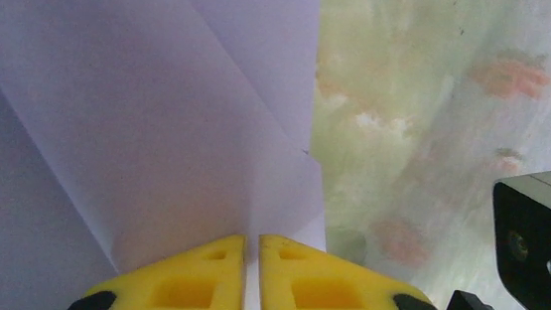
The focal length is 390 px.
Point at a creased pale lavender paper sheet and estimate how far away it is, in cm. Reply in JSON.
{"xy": [172, 159], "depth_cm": 7.8}
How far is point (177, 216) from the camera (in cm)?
8.2
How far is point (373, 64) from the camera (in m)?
0.121
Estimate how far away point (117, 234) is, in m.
0.074
